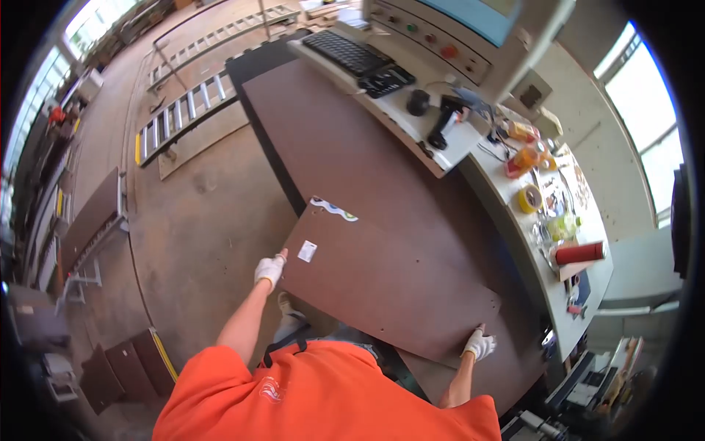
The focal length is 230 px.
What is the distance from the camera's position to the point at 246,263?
5.023ft

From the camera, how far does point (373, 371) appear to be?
395 mm

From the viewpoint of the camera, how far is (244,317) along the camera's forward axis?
1.514 ft

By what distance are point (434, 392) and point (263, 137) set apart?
1.160 metres

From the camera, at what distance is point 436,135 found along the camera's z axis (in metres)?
0.461

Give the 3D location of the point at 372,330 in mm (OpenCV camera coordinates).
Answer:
(90, 344, 642)

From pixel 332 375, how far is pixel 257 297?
282 mm

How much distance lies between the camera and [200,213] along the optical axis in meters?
1.564

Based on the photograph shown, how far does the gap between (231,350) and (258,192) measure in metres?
1.449

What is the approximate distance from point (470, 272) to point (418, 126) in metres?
0.522

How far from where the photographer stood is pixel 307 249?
0.698 meters

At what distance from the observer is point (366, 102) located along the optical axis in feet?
1.652

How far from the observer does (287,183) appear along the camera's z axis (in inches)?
30.54

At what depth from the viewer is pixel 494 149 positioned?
0.645 m

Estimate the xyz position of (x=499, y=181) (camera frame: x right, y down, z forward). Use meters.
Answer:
(0.517, -0.130, 0.615)

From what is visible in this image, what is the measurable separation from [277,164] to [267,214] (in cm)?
88.1

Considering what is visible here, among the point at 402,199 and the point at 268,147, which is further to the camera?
the point at 268,147

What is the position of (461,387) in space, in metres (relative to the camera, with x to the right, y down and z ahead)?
(0.317, 0.451, 0.422)

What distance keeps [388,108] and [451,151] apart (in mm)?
178
